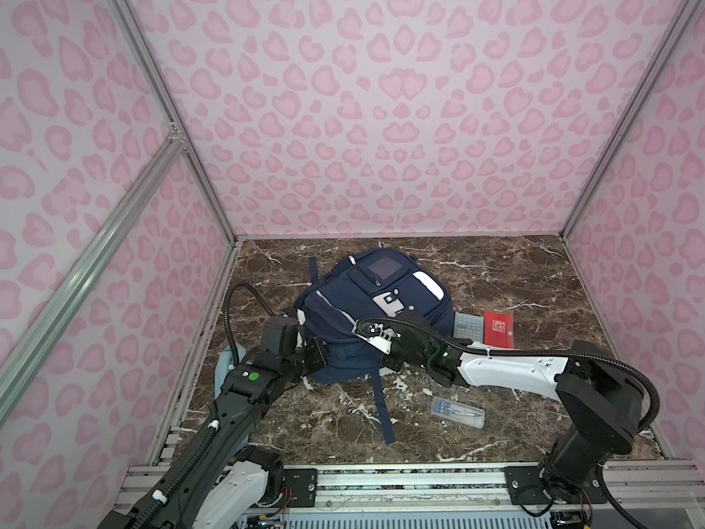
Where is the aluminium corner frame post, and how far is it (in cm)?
(155, 79), 83.3 cm
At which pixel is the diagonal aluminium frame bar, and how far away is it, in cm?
(172, 141), 91.6 cm
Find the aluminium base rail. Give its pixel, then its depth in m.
(337, 486), 0.761 m
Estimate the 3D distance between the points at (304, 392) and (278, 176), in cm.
64.3
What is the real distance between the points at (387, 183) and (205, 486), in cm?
88.4
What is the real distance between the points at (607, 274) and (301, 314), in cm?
92.2
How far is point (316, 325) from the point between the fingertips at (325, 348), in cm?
8.0
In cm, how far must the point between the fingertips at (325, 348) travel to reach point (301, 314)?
10.8
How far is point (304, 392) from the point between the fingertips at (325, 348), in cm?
15.6
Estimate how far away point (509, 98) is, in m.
0.915
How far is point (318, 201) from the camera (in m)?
1.158
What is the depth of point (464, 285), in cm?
109.8
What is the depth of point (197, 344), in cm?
102.3
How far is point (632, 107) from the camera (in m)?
0.900
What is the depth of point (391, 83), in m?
0.888
